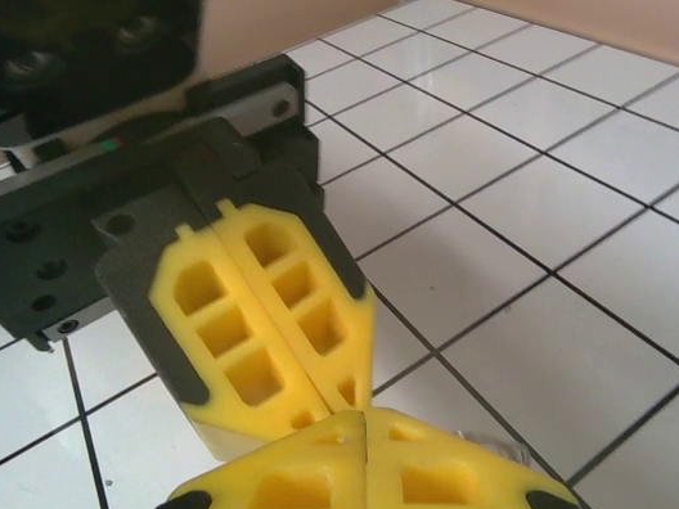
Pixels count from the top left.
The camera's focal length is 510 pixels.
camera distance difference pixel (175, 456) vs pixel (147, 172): 16.4 centimeters.
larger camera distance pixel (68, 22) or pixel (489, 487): Pixel (68, 22).
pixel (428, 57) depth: 60.0 centimeters.
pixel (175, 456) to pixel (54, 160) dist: 21.9 centimeters.
